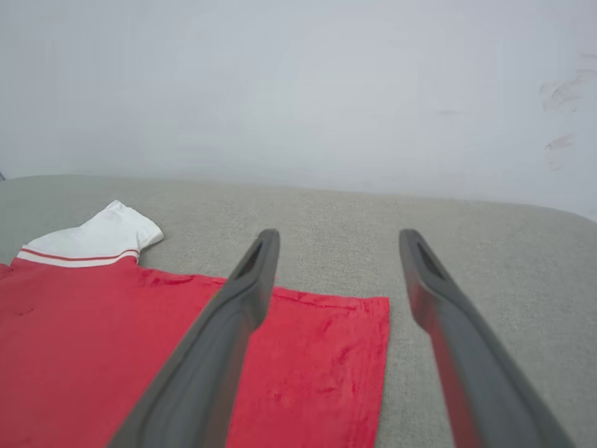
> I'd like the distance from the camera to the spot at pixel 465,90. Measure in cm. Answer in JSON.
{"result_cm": 48.0}
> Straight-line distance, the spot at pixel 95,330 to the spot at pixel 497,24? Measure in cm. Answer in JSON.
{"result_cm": 63.7}
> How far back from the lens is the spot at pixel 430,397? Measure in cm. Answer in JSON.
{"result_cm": 21.3}
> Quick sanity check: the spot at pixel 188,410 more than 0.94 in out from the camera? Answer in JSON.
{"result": true}
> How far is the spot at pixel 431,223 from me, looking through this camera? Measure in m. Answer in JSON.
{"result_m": 0.373}
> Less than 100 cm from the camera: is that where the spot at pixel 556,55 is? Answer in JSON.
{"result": true}
